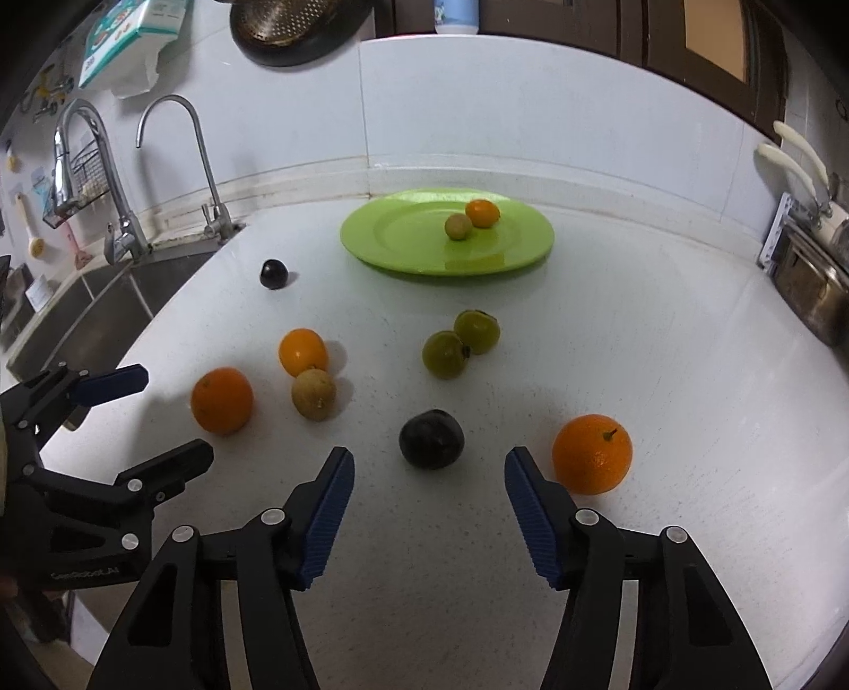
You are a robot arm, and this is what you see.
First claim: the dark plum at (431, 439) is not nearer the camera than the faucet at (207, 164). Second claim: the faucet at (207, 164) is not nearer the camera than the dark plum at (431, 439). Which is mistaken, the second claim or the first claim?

the first claim

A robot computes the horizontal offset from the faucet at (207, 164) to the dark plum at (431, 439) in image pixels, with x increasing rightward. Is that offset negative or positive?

positive

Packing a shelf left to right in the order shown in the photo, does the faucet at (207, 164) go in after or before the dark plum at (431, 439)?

before

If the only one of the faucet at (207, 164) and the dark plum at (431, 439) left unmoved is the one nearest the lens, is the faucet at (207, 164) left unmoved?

no

